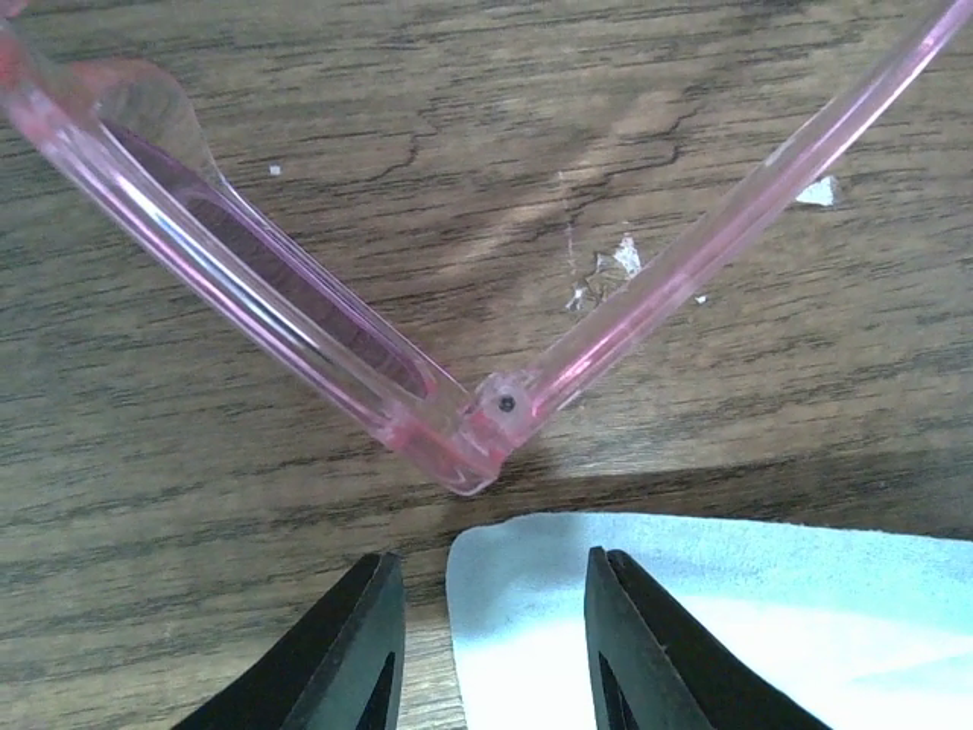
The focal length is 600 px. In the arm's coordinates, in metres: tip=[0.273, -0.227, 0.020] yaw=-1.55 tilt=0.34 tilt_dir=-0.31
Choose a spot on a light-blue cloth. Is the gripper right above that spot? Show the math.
Light-blue cloth: pixel (853, 619)
Going straight down, the gripper lands at: (487, 553)
Gap right in the image ≈ 0.074 m
Gap up in the image ≈ -0.019 m
Image right, in the arm's axes = (cos(yaw), sin(yaw)) = (cos(-1.55), sin(-1.55)) = (0.021, -1.000)
Image up, in the arm's axes = (-sin(yaw), cos(yaw)) = (1.000, 0.021)
Move = gap right * image right + gap up * image up = 0.074 * (0.021, -1.000) + (-0.019) * (1.000, 0.021) = (-0.017, -0.074) m
New position = tip + move = (0.273, -0.227) + (-0.017, -0.074) = (0.256, -0.301) m
Length of the move = sqrt((-0.017)^2 + (-0.074)^2) = 0.076 m
Lined up (within 0.02 m)? 0.076 >= 0.02, so no
